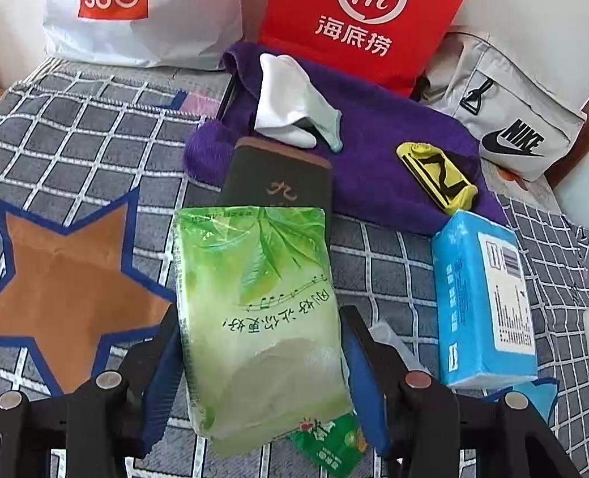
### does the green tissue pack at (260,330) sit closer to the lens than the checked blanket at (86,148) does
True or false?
True

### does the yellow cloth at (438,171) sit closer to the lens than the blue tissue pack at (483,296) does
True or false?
False

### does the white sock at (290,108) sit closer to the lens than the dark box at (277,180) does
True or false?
False

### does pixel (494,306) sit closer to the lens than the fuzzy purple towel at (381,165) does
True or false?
True

